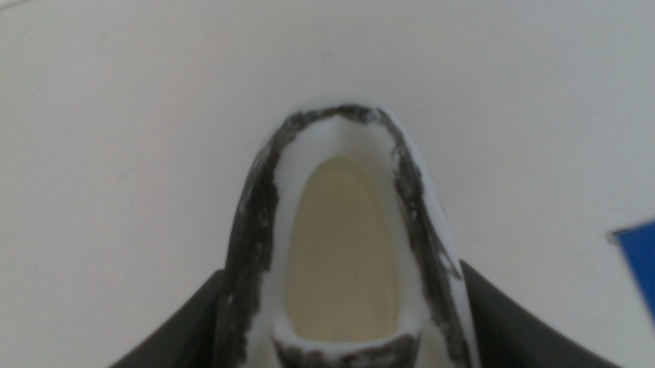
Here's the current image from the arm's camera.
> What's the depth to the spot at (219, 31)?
~33.2 cm.
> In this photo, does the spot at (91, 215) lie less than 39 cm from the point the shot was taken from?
Yes.
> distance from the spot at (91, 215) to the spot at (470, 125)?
~24.6 cm.
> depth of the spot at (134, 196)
~29.6 cm.
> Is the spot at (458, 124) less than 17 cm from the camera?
No.
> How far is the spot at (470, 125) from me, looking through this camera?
~30.1 cm.
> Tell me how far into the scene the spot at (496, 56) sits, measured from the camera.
~31.5 cm.
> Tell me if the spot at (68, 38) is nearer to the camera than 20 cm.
No.
